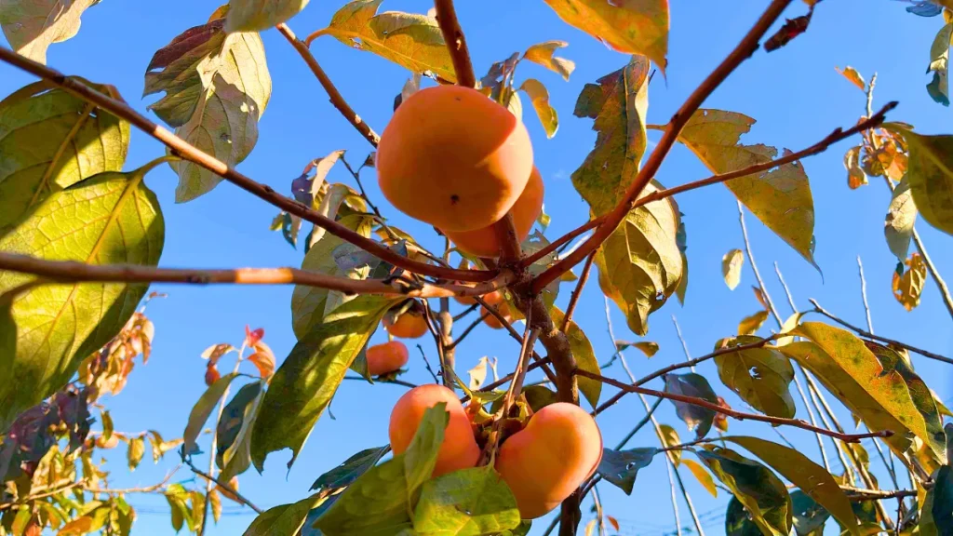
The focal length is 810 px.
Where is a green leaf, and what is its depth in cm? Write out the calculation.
Location: (210, 98)
Edges: (203, 193), (216, 20)
Size in the image = sqrt((216 - 203)^2 + (193 - 20)^2) = 173 px
Physical size: about 10.9 cm
Distance = focal length * physical size / size in the image = 810 * 10.9 / 173 = 51.0 cm
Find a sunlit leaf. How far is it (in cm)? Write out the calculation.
Location: (314, 376)
Edges: (252, 460), (370, 296)
Size in the image = sqrt((370 - 252)^2 + (460 - 296)^2) = 202 px
Physical size: about 10.9 cm
Distance = focal length * physical size / size in the image = 810 * 10.9 / 202 = 43.7 cm
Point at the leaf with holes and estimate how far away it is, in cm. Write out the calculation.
Location: (760, 188)
Edges: (696, 112), (812, 262)
Size in the image = sqrt((812 - 696)^2 + (262 - 112)^2) = 190 px
Physical size: about 10.9 cm
Distance = focal length * physical size / size in the image = 810 * 10.9 / 190 = 46.5 cm
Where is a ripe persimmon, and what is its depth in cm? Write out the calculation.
Location: (452, 158)
Edges: (379, 147), (530, 169)
Size in the image = sqrt((530 - 379)^2 + (169 - 147)^2) = 153 px
Physical size: about 6.6 cm
Distance = focal length * physical size / size in the image = 810 * 6.6 / 153 = 34.9 cm
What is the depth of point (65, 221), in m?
0.364
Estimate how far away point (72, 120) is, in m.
0.387
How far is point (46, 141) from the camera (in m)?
0.386
